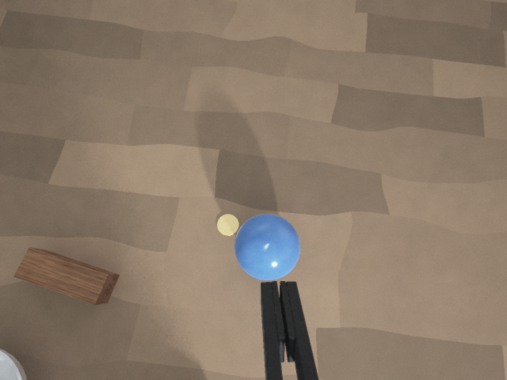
In this wrist-cam shot, is the block on the left or the right side of the fingers?
=> left
What move in the plane at right angles to the fingers makes the tool tip face point (146, 293) head-on? A rough figure will do.
=> 12 cm left, then 15 cm down
Is the fingertip distance to point (66, 226) shorter than 58 cm? Return a boolean.
=> true
How far forward along the gripper's pointing direction does the block sit relative to the gripper's fingertips? A rough figure will do.
=> 17 cm
Going 30 cm along the direction the fingers point: short of the coin still? Return a boolean.
=> false
What is the distance between the camera and the ball? A rough figure will do.
=> 28 cm
left or right of the gripper, the coin?
=> left
How far does point (48, 226) sit from the gripper fingertips? A rough figure will do.
=> 34 cm
